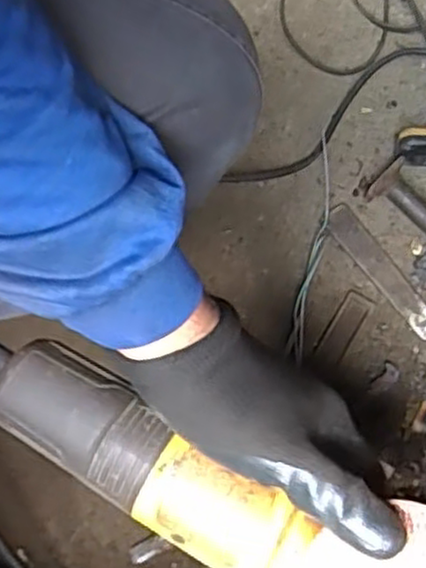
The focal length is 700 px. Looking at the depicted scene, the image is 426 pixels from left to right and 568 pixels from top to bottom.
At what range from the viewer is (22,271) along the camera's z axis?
1.043 ft

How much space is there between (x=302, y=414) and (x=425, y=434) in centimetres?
29.5

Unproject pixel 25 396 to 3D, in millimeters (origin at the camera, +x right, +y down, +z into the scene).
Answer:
(-100, 59, 410)

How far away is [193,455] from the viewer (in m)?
0.388

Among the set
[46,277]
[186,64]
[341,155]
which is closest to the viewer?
[46,277]

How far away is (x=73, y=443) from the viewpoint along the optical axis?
40.1 centimetres

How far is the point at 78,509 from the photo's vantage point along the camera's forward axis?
0.617 m

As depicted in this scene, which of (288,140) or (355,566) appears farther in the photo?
(288,140)

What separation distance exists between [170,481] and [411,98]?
19.04 inches

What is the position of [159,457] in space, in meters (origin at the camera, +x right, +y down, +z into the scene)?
(-0.026, 0.088, 0.386)

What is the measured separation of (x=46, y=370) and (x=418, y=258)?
37.4cm

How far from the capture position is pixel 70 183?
301 millimetres

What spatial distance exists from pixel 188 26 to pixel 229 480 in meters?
0.239

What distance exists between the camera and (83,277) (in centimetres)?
31.9

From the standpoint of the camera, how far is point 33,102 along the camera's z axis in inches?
11.03

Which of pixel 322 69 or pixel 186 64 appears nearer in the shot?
pixel 186 64

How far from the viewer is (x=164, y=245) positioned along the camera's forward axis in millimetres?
317

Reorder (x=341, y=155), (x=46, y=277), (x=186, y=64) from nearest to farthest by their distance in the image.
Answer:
(x=46, y=277), (x=186, y=64), (x=341, y=155)

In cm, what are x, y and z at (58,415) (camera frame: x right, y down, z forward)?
(-8.1, 6.9, 40.5)

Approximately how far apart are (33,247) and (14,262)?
0.050 ft

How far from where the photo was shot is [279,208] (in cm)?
67.1

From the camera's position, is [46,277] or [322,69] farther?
[322,69]

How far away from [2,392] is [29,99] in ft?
0.628
